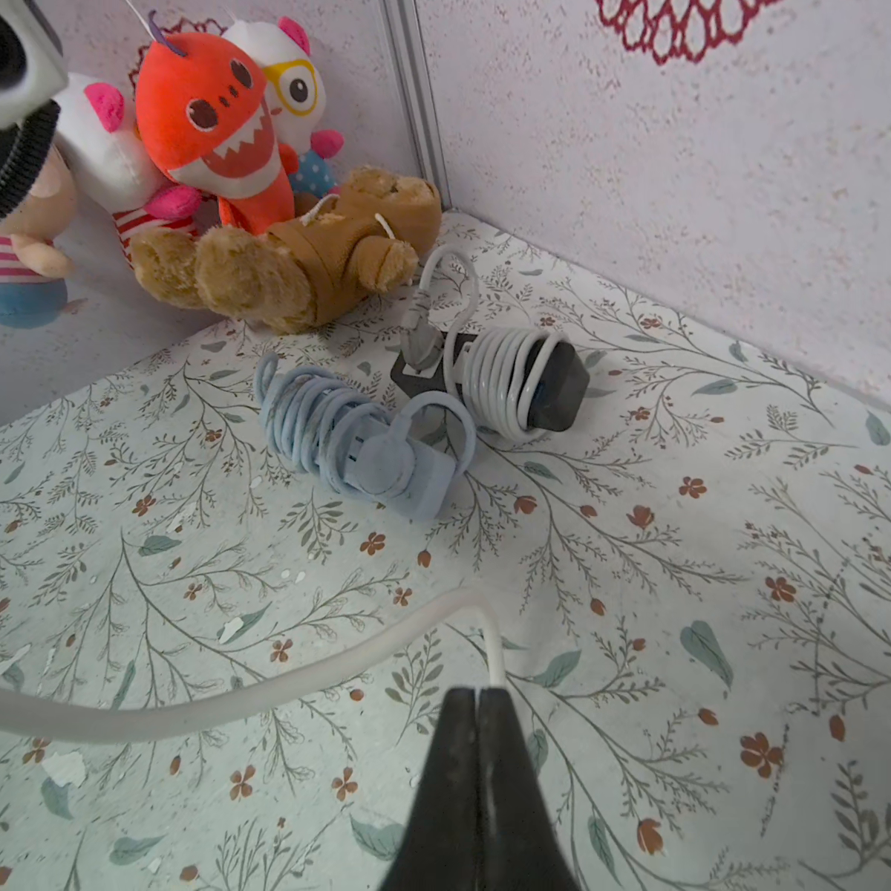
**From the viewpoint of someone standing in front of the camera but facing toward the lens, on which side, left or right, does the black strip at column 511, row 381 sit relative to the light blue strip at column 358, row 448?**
left

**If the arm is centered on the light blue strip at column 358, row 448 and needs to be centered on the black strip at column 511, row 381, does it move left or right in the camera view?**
right

